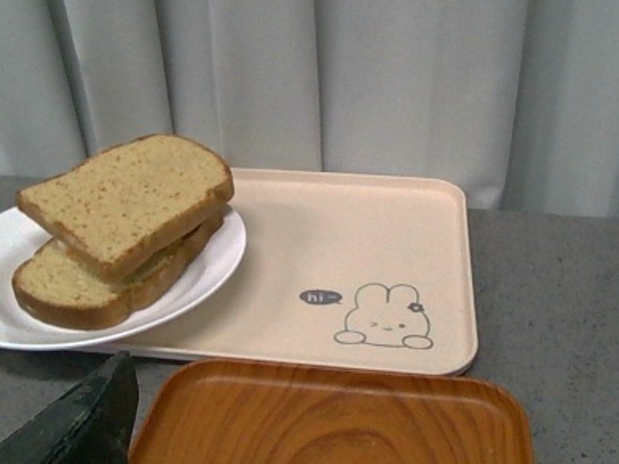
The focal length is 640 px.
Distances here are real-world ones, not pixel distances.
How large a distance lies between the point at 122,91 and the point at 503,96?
35.3 cm

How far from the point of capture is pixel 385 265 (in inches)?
20.76

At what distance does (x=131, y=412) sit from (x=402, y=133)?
1.715 feet

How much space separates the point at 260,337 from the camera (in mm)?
460

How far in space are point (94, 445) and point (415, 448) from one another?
12.31 inches

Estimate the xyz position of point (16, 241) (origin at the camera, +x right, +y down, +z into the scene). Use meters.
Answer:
(-0.235, 0.007, 0.518)

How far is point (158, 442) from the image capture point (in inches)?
15.06

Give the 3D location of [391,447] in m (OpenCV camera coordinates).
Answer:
(0.048, 0.126, 0.371)

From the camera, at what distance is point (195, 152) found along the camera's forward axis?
20.50 inches

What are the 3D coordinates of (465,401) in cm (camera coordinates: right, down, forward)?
(9.8, 10.6, 39.6)

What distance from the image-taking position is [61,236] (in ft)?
1.495

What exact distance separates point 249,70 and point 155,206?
173 millimetres

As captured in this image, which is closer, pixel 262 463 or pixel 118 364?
pixel 118 364

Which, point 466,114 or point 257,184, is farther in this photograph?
point 257,184

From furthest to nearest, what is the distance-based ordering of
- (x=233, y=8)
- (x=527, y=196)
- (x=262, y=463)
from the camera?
(x=527, y=196) > (x=233, y=8) > (x=262, y=463)

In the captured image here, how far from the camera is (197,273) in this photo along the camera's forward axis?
0.500 metres

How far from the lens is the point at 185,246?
49.6 centimetres

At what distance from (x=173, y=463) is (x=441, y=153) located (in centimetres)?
36.8

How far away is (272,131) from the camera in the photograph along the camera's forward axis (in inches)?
23.96

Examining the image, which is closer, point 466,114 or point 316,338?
point 316,338

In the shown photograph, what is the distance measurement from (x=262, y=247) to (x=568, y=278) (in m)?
0.257

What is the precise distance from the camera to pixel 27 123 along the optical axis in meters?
0.646

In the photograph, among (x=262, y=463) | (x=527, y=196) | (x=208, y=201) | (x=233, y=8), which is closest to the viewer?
(x=262, y=463)
